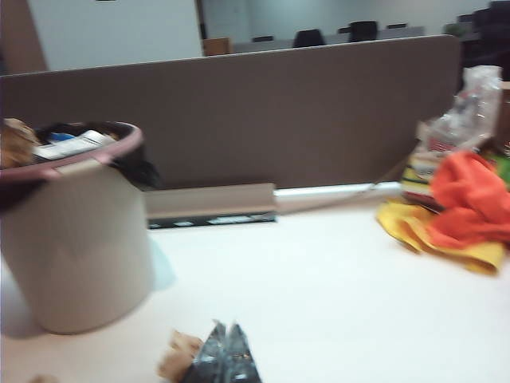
Prompt: Sideways move to line up with the trash can seen at (76, 240), please.
[A] left: 23.3 cm
[B] right: 23.3 cm
Response: A

Prompt: Along the approach direction, how far is the trash can seen at (76, 240) past the fingertips?
[A] 11.2 cm
[B] 6.9 cm
[C] 29.8 cm
[D] 18.3 cm
Response: C

